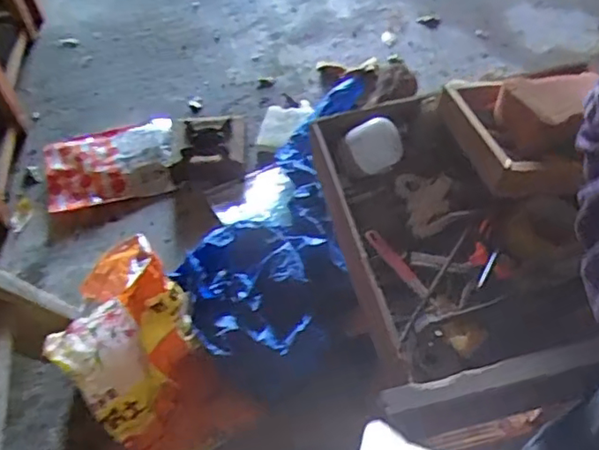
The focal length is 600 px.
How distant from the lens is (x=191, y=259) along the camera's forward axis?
1269mm

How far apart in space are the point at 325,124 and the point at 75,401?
76.5cm

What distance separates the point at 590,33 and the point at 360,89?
80.4 centimetres

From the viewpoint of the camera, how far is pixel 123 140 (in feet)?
5.356

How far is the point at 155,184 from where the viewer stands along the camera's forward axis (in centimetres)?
154.0

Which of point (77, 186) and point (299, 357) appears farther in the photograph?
point (77, 186)

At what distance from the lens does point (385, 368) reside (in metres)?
1.218

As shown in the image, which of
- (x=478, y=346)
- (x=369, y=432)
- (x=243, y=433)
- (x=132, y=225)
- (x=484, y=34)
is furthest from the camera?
(x=484, y=34)

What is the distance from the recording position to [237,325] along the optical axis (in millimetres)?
1130

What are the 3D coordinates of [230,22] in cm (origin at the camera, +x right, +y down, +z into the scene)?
(-23.3, -68.5, 202.1)

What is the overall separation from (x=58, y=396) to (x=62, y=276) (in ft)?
0.991

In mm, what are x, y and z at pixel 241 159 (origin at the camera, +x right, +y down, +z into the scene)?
(-150, -169, 1539)

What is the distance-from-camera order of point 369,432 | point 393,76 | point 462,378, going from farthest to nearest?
1. point 393,76
2. point 462,378
3. point 369,432

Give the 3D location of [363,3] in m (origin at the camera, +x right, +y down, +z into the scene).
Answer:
(0.226, -0.780, 2.102)

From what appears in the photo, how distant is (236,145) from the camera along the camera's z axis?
1.542 meters

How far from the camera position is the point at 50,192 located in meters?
1.545

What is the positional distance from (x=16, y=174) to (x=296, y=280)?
0.907 metres

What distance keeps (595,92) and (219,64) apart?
5.645 ft

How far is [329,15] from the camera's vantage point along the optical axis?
2091mm

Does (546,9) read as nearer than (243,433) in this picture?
No

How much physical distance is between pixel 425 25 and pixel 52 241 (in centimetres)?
135.9

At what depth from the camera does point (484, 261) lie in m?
0.818

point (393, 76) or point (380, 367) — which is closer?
point (380, 367)
